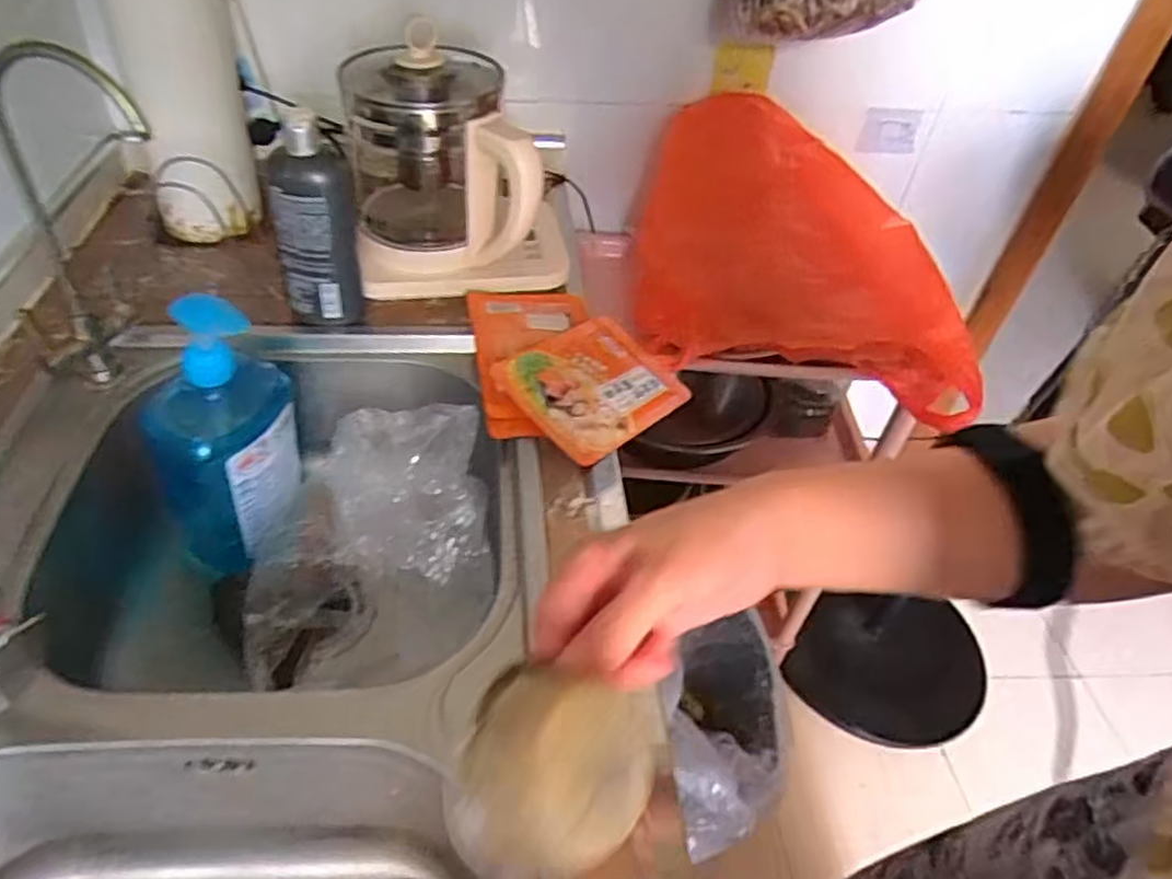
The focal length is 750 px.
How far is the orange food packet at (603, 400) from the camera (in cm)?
67.4
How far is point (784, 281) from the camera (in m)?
0.832
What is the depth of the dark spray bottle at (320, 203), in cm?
67.2
